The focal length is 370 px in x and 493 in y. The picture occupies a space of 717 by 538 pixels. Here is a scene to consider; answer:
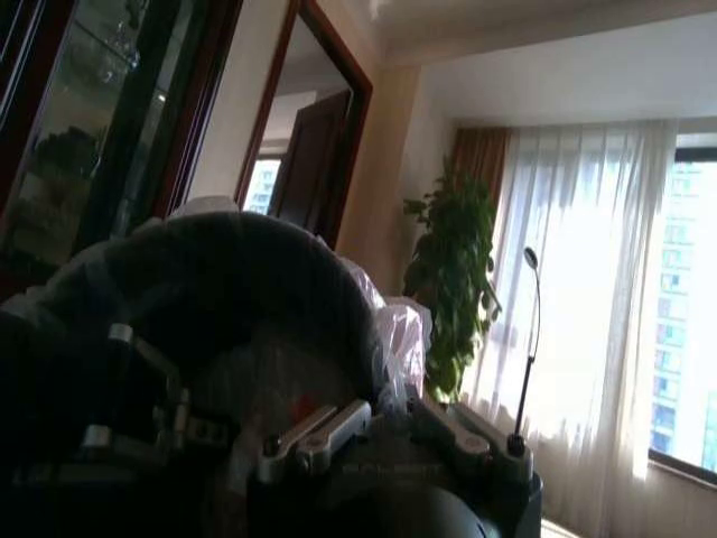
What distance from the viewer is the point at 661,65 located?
2.444 metres

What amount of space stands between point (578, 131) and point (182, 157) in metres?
3.195

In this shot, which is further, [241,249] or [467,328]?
[467,328]

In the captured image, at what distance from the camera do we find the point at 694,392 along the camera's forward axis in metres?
2.505

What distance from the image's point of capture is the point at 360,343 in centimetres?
21.4

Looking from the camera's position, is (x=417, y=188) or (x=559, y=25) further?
(x=417, y=188)

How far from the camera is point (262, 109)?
7.203ft

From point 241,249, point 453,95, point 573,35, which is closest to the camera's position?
point 241,249

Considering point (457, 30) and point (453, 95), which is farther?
point (453, 95)

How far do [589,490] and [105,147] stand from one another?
3181 millimetres

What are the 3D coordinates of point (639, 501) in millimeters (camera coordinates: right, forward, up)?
(1829, 2370, -1109)

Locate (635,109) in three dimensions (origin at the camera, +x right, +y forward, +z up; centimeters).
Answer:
(215.7, 282.8, 97.9)

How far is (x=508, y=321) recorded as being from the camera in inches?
122.01

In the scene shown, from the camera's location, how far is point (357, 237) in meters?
2.920

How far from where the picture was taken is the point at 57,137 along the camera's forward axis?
1.391 metres

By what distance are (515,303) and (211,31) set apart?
268.1 cm

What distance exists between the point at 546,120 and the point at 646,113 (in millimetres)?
722

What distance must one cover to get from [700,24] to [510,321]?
6.053 ft

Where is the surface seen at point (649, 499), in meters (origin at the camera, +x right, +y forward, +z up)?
(1.930, 2.415, -1.118)

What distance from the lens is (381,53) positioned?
3.137 m

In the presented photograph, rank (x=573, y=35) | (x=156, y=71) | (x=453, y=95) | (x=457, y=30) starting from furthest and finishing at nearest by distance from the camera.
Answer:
(x=453, y=95) → (x=457, y=30) → (x=573, y=35) → (x=156, y=71)

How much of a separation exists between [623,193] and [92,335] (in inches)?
138.91

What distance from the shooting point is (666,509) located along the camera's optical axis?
2.364m
